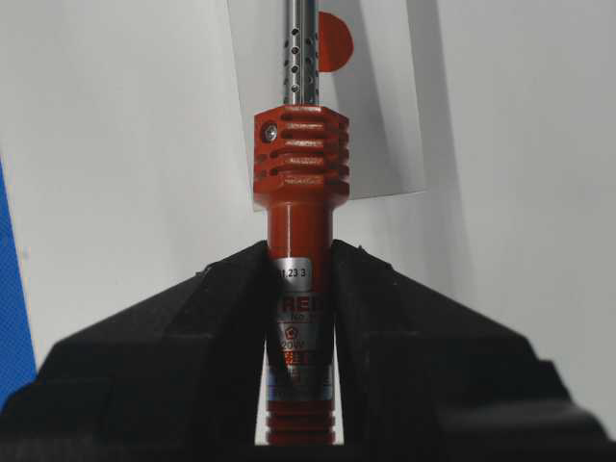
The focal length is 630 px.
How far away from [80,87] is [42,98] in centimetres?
1.3

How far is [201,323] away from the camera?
90mm

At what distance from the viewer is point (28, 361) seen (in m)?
0.221

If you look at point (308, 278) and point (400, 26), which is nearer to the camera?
point (308, 278)

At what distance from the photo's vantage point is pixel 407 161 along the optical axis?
19.5cm

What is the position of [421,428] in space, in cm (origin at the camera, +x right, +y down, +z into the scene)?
(1.3, 2.1, 7.0)

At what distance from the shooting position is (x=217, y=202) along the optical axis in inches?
8.34

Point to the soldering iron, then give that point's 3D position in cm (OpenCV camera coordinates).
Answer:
(299, 164), at (-0.1, -1.8, 14.9)

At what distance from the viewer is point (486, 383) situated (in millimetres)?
73

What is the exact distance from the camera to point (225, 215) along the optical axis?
0.212m

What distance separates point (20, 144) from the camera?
0.695ft

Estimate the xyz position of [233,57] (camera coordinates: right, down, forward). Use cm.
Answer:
(-2.4, -6.2, 21.1)

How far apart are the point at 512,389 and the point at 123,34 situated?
0.184 meters

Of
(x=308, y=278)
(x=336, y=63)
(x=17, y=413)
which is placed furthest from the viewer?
(x=336, y=63)

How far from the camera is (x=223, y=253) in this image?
21.2cm

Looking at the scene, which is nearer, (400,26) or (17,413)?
(17,413)

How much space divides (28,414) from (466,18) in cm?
19.0
